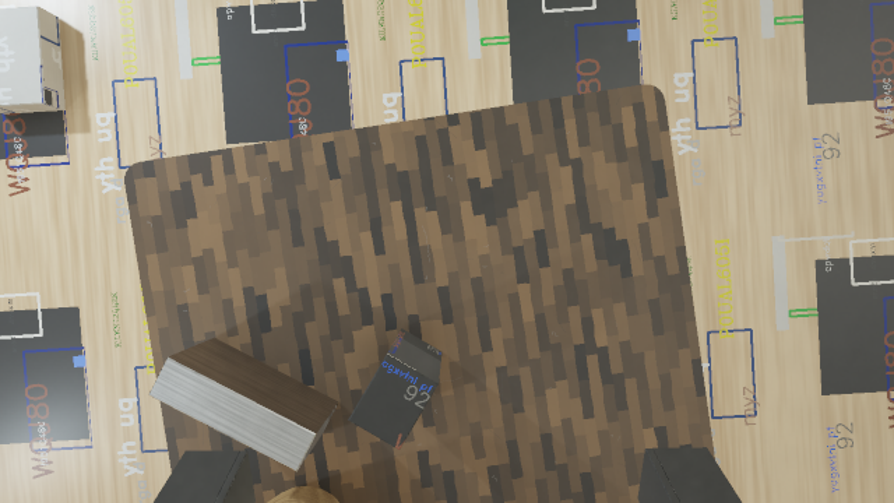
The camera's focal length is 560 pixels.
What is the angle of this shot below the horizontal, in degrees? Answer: 88°
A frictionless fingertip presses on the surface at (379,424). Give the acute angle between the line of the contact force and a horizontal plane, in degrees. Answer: 90°
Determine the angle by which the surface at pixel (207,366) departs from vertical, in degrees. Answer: 0°
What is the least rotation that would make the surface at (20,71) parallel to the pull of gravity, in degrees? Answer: 90°
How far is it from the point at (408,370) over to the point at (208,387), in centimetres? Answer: 12.5 cm
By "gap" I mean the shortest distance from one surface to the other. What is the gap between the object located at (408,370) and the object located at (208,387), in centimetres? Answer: 2.8 cm
